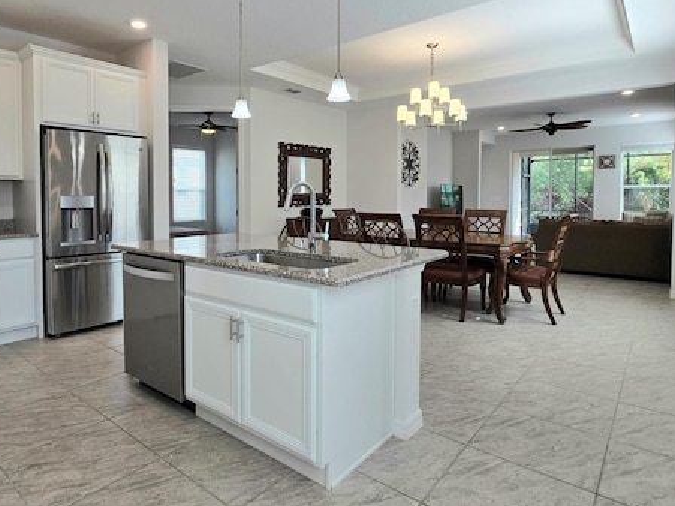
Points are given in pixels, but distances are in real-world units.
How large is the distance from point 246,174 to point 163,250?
3.73 metres

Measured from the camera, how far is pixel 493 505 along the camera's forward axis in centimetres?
186

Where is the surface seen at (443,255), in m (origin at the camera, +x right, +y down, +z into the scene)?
(0.50, 0.00, 2.39)

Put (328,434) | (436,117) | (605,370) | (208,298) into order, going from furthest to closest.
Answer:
(436,117) > (605,370) > (208,298) > (328,434)

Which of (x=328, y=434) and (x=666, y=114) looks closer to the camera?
(x=328, y=434)

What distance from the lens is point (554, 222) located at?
7.18 metres

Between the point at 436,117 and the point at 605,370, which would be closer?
the point at 605,370

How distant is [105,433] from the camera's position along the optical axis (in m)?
2.25

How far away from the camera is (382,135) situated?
7.49 m

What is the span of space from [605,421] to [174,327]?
7.30 ft

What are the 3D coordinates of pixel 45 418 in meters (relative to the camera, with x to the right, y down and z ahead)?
(-1.50, 0.85, 2.36)

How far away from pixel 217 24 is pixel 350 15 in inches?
43.3

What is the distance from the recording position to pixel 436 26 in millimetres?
4568

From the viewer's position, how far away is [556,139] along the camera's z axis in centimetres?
1093

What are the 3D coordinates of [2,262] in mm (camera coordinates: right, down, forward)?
(-2554, 74, 3394)

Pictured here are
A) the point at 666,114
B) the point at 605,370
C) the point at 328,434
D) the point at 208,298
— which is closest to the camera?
the point at 328,434

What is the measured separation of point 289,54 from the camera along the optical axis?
4.65m

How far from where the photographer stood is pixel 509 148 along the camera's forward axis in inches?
456

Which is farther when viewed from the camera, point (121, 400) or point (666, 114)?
point (666, 114)

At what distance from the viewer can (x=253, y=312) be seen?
6.63 ft

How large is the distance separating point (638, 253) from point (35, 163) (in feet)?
23.0

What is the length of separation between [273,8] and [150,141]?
1.65m

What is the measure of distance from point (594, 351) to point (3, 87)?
490 cm
